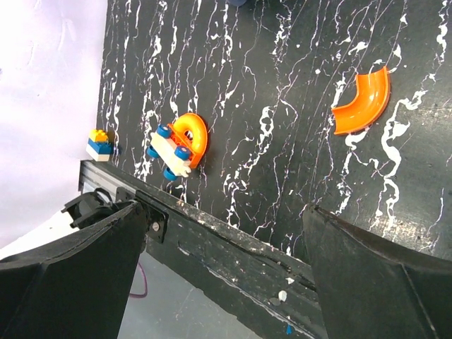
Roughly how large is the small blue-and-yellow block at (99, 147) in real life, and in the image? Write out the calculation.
Physical span ≈ 8.3 cm
Opposite edges: (99, 129), (99, 161)
Apparent span = 161 - 129 = 32 px
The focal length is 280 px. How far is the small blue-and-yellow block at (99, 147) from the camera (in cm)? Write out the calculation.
Depth = focal length * physical span / apparent span = 280 * 8.3 / 32 = 72.6 cm
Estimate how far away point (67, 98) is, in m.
0.732
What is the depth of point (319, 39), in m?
0.358
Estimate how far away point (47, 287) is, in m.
0.073
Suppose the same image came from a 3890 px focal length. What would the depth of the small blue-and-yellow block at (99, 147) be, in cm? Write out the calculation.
Depth = focal length * physical span / apparent span = 3890 * 8.3 / 32 = 1009.0 cm
